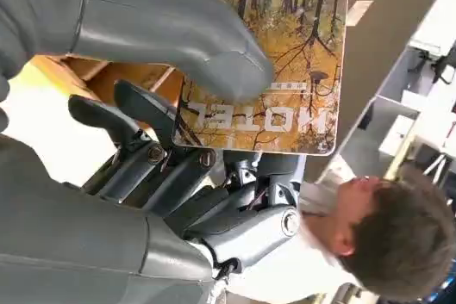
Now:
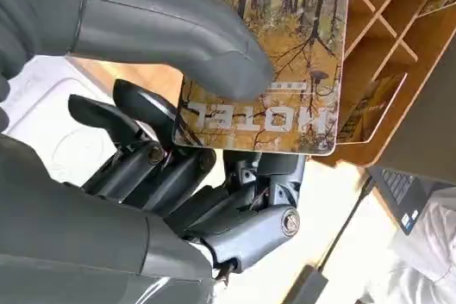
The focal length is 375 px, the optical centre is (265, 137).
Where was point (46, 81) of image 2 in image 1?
out of view
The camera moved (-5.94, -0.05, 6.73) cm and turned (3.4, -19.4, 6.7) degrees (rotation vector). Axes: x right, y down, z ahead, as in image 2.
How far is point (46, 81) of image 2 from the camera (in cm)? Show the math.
Match in image 1: out of view, so can't triangulate
Depth ≈ 21.3 cm
